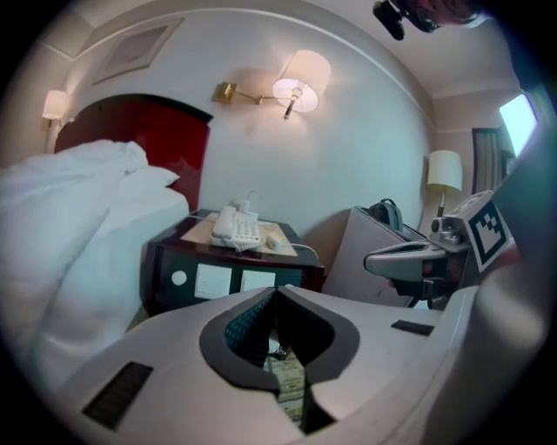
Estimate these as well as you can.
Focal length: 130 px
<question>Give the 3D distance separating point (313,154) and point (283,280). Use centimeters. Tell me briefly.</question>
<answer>Around 71.2cm.</answer>
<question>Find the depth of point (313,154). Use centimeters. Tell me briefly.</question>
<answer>72.6cm, roughly.</answer>
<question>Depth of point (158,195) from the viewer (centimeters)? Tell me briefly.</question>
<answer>The camera is 40.9cm from point (158,195).</answer>
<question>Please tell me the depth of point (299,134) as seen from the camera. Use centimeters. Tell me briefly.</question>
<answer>The camera is 68.1cm from point (299,134).</answer>
